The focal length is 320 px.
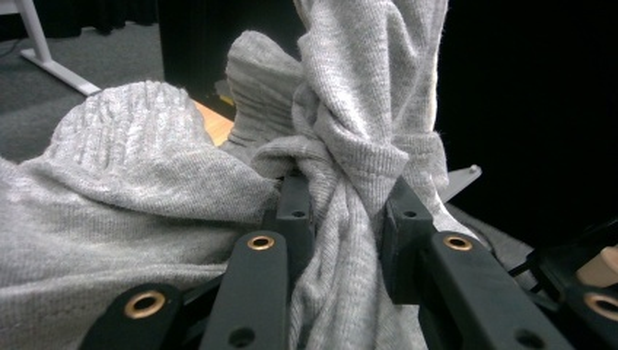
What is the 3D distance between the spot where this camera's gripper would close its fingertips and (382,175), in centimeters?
3.0

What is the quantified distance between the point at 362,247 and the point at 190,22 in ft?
4.080

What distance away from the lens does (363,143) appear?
0.085m

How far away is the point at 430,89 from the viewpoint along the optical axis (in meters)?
0.100

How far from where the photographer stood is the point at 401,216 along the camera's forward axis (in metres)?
0.078

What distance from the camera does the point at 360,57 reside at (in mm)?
89

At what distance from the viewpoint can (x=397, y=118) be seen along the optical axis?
0.327 feet

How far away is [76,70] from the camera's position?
1.507 metres

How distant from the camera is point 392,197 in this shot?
0.088 meters

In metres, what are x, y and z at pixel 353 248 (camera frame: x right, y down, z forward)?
(0.011, 0.019, 0.082)

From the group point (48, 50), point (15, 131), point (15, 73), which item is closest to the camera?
point (15, 131)

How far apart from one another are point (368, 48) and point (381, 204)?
1.71 inches

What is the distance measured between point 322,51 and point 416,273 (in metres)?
0.065

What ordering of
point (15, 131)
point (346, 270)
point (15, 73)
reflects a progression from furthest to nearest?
point (15, 73), point (15, 131), point (346, 270)

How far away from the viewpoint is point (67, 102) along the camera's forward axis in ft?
4.340

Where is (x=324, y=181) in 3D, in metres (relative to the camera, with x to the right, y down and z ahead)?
(0.004, 0.002, 0.092)

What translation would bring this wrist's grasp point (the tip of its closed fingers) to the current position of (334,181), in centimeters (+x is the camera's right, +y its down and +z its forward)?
(-0.2, -0.6, -2.2)

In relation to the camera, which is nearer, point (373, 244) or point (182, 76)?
point (373, 244)

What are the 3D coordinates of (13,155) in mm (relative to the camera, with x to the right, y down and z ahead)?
(-998, -68, 1061)

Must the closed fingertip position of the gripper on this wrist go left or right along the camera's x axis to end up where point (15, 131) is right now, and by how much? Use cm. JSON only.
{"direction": "left", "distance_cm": 107.4}

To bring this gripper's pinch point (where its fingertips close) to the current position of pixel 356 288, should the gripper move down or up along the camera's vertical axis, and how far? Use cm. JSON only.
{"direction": "down", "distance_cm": 2.0}

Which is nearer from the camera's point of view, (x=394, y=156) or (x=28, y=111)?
(x=394, y=156)

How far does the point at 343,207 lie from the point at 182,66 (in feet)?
4.348

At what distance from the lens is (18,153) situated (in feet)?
3.507

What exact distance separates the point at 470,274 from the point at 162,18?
1359 millimetres
